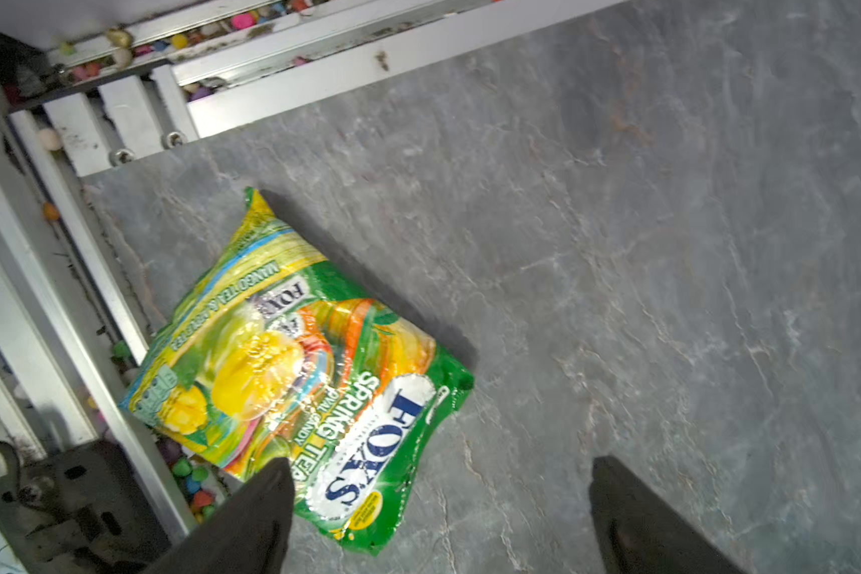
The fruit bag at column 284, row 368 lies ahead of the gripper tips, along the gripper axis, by 7.3 cm.
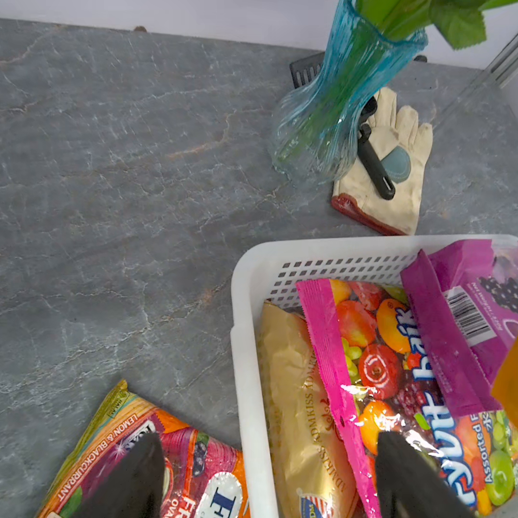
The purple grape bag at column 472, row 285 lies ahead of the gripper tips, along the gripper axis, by 17.7 cm.
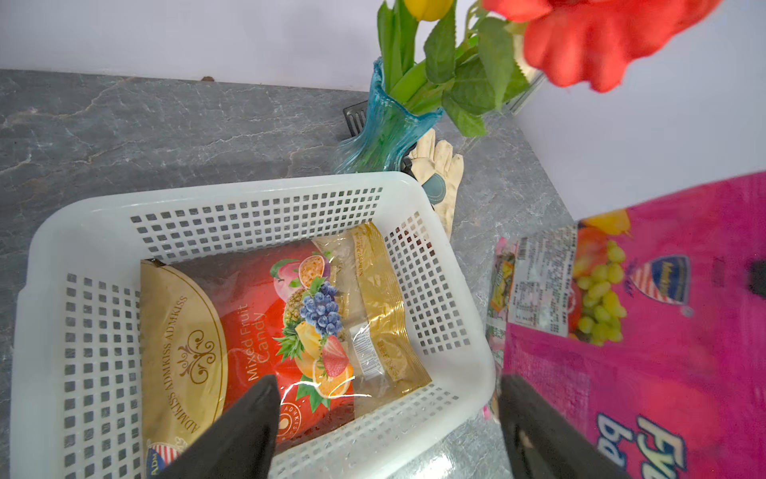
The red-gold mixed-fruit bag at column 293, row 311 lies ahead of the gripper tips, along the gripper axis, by 15.1 cm.
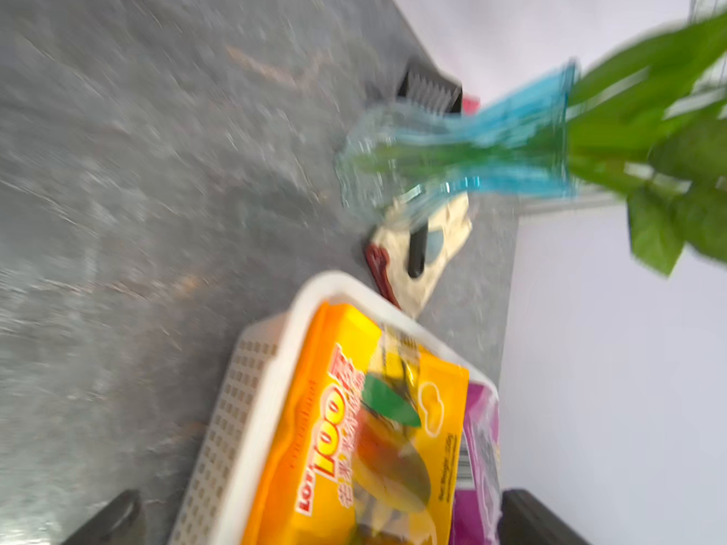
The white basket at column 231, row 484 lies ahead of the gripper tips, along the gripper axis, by 5.8 cm.
